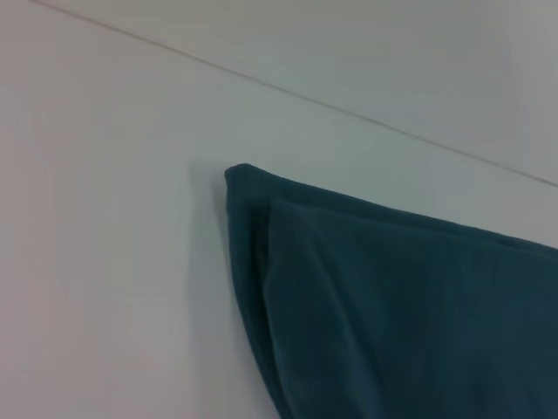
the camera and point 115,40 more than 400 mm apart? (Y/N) N
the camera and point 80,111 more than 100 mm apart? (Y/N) Y
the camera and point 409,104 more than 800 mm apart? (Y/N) N
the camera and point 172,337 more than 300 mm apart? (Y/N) N
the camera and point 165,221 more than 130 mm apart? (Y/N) Y
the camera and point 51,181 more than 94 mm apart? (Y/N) Y
